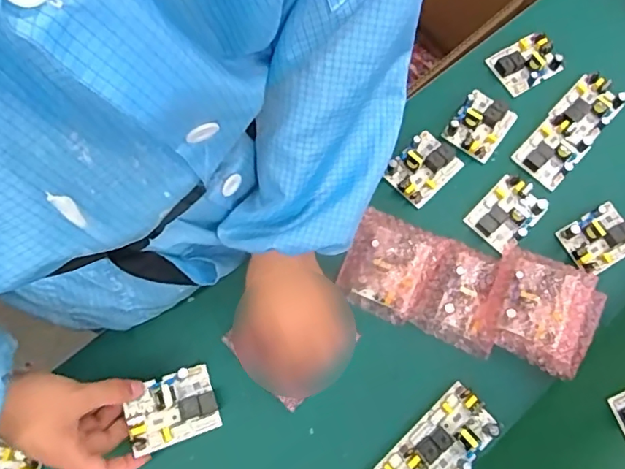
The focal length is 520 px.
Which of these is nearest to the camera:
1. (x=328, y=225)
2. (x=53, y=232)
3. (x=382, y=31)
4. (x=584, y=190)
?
(x=53, y=232)

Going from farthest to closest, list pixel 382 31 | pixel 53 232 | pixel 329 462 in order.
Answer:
1. pixel 329 462
2. pixel 382 31
3. pixel 53 232

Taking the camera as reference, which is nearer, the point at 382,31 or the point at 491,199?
the point at 382,31

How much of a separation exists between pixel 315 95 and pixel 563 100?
0.402 m

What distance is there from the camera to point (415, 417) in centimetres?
53.2

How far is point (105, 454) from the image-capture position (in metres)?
0.491

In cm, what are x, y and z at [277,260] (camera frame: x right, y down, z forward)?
(-3.0, 2.3, 48.3)

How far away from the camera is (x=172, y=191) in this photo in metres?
0.337

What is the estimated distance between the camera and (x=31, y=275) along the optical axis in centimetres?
29.6

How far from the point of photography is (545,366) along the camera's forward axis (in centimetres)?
50.4

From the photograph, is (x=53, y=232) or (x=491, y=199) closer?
(x=53, y=232)

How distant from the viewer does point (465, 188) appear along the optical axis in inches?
23.87

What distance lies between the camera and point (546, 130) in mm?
605

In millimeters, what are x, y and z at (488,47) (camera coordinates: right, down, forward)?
(230, -245, 655)

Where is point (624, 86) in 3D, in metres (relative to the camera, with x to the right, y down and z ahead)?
(0.395, -0.187, 0.617)

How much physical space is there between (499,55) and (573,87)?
102mm

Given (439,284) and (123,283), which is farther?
(439,284)

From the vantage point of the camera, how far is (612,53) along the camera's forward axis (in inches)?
24.69

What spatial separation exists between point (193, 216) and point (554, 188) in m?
0.414

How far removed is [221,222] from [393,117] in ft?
0.560

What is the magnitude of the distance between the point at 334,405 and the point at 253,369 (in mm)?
92

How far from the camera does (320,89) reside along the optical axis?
0.365 meters
